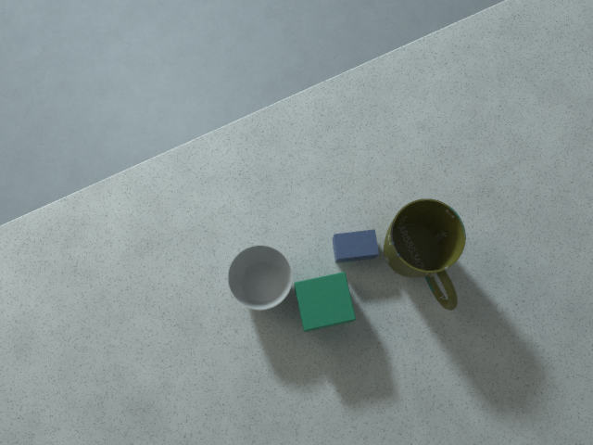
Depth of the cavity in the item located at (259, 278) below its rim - 4.7 cm
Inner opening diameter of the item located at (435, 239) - 7.4 cm
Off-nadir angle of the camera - 12°
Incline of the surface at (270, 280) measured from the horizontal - 0°
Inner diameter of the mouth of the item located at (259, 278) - 6.9 cm
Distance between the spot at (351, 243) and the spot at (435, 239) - 10.5 cm
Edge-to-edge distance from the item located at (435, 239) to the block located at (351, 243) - 0.7 cm
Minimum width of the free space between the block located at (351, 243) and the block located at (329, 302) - 1.8 cm
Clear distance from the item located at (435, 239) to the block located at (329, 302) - 5.1 cm
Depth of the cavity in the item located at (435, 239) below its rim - 8.8 cm
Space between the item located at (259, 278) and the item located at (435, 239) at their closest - 10.6 cm
